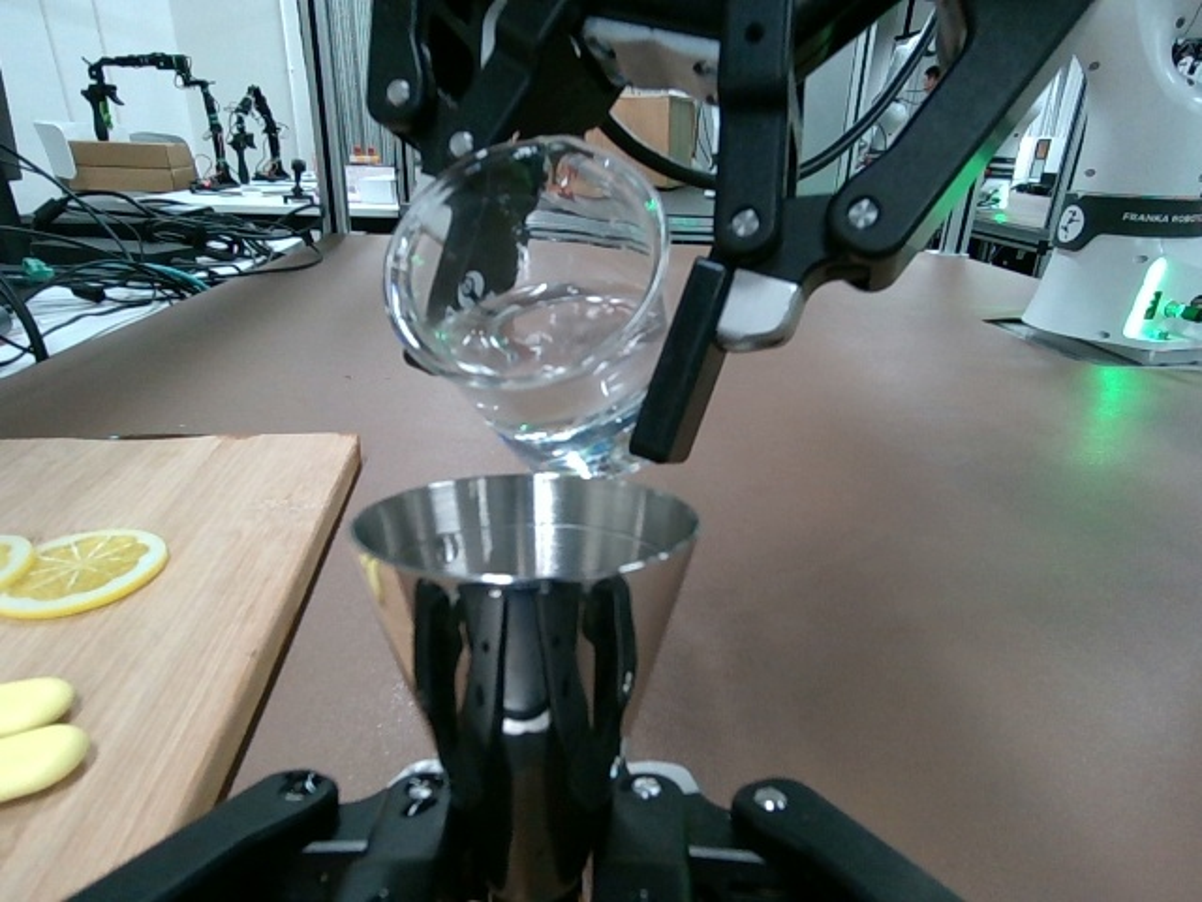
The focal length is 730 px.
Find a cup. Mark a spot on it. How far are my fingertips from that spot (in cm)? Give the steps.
Where the fingertips would meet: at (561, 734), depth ≈ 16.4 cm
Cup: at (528, 262), depth ≈ 17.7 cm
Ahead = object depth - fingertip depth = 17.7 - 16.4 = 1.3 cm
Right of the fingertips ≈ -0.9 cm
Down from the fingertips ≈ -11.0 cm
Straight-line distance = √(ahead² + right² + down²) = √(1.3² + (-0.9)² + (-11.0)²) = 11.1 cm
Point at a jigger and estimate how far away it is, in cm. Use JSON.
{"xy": [523, 590], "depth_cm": 8.9}
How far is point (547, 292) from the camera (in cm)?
17.6
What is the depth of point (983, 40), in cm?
14.2
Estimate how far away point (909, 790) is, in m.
0.224
